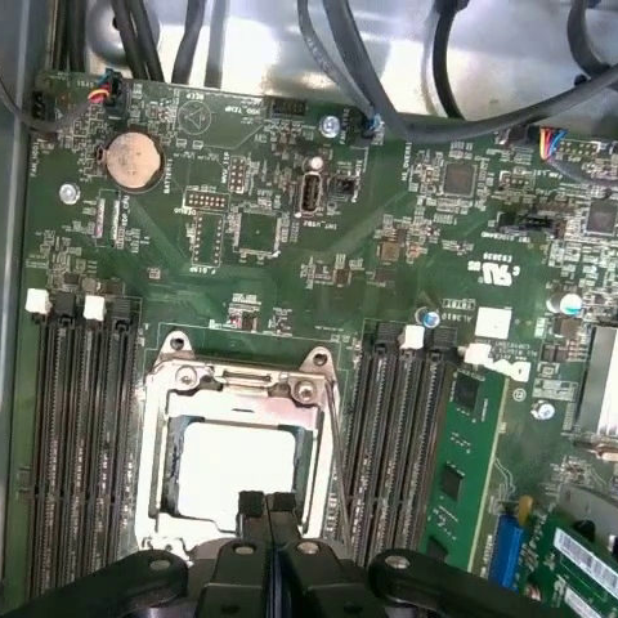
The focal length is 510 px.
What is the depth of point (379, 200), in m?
0.194
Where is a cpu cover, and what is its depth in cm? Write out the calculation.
Location: (243, 381)
Opposite edges: (139, 442), (339, 449)
Size in pixels = √((339 − 139)² + (449 − 442)²) = 200 px
True size ≈ 7.9 cm
Depth = focal length × true size ÷ size in pixels = 510 × 7.9 ÷ 200 = 20.1 cm
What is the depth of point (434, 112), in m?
0.201
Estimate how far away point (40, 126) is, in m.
0.173
